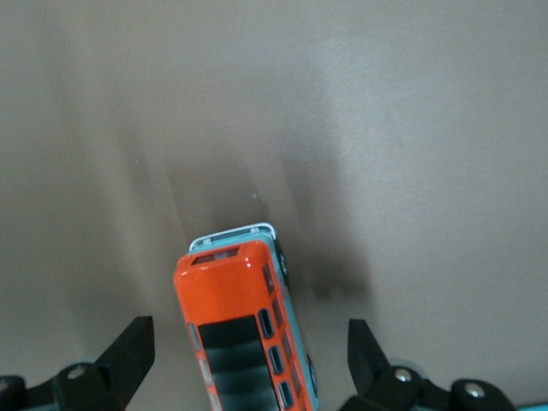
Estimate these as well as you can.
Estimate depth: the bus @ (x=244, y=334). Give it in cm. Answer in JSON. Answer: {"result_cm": 14.1}
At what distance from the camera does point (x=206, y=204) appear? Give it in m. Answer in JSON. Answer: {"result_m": 0.193}
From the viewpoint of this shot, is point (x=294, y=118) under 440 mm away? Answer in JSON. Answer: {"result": true}
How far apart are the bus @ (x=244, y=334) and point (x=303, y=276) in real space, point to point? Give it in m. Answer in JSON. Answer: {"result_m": 0.062}
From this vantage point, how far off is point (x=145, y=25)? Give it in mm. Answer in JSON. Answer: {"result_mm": 182}
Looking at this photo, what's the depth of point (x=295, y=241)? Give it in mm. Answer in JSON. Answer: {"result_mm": 192}
